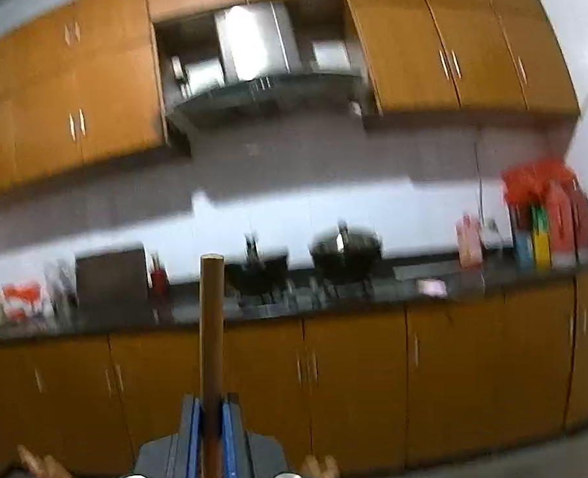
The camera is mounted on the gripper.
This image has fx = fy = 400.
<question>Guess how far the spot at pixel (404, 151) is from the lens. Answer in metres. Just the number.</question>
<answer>1.999</answer>
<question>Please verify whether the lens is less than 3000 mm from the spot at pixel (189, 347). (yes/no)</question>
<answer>Yes.</answer>
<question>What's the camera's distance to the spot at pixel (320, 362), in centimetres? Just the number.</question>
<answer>142.0</answer>
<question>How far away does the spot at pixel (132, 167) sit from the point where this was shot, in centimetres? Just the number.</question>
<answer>192.1</answer>
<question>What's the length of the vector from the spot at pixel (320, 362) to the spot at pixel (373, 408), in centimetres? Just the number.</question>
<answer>28.3</answer>
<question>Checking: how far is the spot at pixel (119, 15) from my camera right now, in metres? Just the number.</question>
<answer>1.650</answer>
